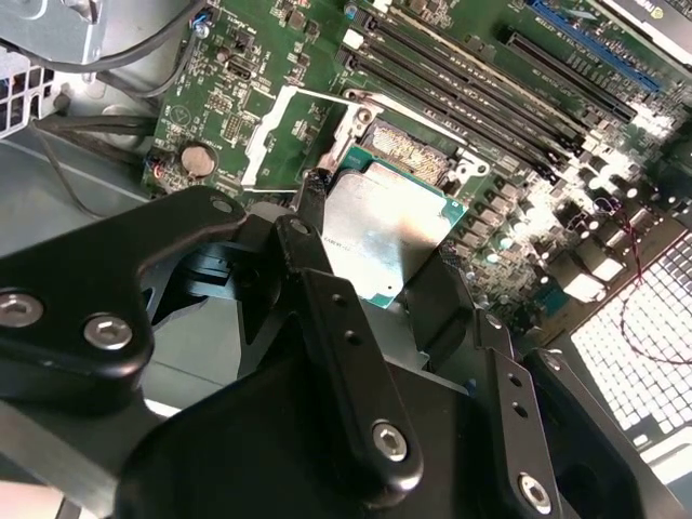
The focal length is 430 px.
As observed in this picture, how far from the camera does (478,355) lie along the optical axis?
10.5 cm

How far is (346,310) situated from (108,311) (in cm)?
4.3

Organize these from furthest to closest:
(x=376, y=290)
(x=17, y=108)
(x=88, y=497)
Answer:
1. (x=17, y=108)
2. (x=376, y=290)
3. (x=88, y=497)

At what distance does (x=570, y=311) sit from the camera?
30.8cm

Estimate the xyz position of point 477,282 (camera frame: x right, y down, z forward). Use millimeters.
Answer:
(100, 19, 322)

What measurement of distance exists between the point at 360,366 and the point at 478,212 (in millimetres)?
235

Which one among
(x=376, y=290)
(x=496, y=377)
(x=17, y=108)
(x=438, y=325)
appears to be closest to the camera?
(x=496, y=377)

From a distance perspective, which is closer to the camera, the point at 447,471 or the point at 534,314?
the point at 447,471

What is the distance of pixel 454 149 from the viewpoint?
263 mm

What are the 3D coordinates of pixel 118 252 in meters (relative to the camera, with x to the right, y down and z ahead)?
(-0.041, -0.001, 0.077)

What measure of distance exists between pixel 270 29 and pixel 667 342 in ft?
0.92

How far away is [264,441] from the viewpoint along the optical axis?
63 mm

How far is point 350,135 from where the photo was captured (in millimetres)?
254

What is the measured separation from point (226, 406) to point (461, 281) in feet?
0.31

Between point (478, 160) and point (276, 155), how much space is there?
0.13 meters

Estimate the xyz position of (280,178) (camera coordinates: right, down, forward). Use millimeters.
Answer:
(-42, -51, 278)

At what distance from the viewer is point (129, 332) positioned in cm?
6.4

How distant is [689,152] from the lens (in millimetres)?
251

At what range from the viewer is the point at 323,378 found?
72mm

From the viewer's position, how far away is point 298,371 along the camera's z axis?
0.08 metres

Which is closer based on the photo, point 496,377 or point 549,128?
point 496,377

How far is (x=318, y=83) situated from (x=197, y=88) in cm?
7.0

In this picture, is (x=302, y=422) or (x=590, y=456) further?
(x=590, y=456)
